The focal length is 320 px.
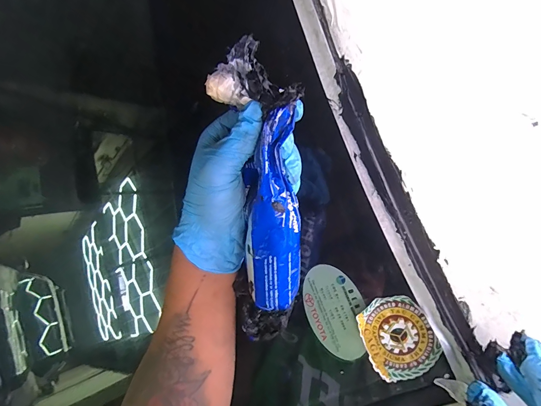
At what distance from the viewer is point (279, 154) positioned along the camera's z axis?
21.7 cm

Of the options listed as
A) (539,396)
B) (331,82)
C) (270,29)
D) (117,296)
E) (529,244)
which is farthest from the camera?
(117,296)

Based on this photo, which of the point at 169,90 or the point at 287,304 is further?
the point at 169,90

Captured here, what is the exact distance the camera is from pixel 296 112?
0.220m

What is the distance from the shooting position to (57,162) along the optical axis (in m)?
1.258

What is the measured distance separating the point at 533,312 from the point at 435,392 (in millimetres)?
103

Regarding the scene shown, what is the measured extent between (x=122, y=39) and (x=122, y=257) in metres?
0.926

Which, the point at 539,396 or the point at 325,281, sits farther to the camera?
the point at 325,281

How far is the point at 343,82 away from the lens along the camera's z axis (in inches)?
12.00

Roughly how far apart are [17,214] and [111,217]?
421 millimetres

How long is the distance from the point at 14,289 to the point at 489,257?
216.6 cm

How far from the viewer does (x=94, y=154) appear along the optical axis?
1.455 meters

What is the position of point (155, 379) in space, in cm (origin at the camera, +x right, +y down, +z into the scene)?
(-9.5, 14.7, 26.5)

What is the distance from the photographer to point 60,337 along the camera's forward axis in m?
1.381

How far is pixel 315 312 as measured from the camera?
30.0cm

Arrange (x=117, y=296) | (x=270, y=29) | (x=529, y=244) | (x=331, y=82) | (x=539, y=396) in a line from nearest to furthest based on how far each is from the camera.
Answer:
(x=539, y=396)
(x=529, y=244)
(x=331, y=82)
(x=270, y=29)
(x=117, y=296)

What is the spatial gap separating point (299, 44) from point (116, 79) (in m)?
1.205

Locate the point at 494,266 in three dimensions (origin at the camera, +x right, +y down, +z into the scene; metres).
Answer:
(0.185, 0.052, 0.257)

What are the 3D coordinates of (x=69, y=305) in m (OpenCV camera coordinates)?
(-0.930, 0.474, 1.489)

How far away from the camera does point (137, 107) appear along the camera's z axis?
145.1 centimetres

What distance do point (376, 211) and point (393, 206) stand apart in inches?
0.60

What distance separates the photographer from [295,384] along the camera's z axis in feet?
1.284

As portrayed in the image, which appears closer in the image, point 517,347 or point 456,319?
point 517,347
